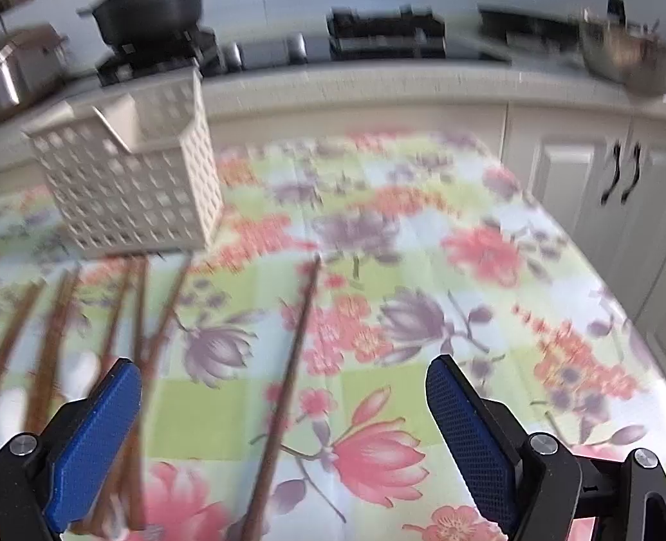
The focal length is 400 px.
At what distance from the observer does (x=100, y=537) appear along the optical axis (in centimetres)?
14.8

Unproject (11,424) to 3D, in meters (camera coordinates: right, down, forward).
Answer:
(-0.205, 0.104, 0.181)

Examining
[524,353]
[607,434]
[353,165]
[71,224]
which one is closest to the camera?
[607,434]

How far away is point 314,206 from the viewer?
389 mm

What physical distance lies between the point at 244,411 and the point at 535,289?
23.1 cm

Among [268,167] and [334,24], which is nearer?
[268,167]

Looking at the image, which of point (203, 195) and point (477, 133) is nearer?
point (203, 195)

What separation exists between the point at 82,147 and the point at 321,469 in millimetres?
291

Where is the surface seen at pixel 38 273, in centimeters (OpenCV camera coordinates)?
(-29.9, 0.5, 32.6)

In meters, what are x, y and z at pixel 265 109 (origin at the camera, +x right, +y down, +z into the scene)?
(-0.085, -0.210, 0.484)

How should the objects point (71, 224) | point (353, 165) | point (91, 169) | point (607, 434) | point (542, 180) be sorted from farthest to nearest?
point (542, 180) → point (353, 165) → point (71, 224) → point (91, 169) → point (607, 434)

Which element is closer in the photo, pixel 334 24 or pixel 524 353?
pixel 524 353

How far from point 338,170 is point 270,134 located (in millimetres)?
134

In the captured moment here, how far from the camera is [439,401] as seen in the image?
0.374 feet

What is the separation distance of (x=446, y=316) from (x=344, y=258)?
9.8 centimetres

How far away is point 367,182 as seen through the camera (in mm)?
424

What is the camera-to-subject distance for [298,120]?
507 millimetres

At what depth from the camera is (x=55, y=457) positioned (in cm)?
6.3

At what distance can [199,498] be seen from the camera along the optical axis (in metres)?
0.174

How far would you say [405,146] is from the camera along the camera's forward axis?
499mm

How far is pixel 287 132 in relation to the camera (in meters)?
0.518

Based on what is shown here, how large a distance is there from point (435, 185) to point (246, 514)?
36.0cm

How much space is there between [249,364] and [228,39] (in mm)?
927
